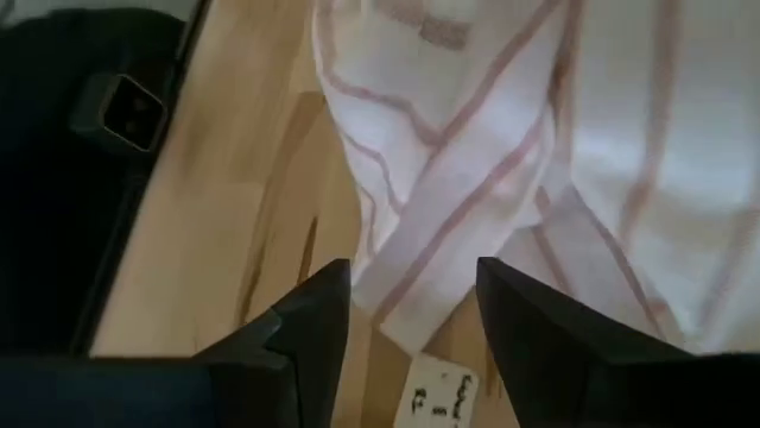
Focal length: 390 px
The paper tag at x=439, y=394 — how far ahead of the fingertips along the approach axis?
5.5 cm.
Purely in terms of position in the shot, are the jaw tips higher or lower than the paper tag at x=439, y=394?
Higher.
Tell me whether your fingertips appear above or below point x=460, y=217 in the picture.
Below.
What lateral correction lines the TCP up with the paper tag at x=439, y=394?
2.1 cm to the right.
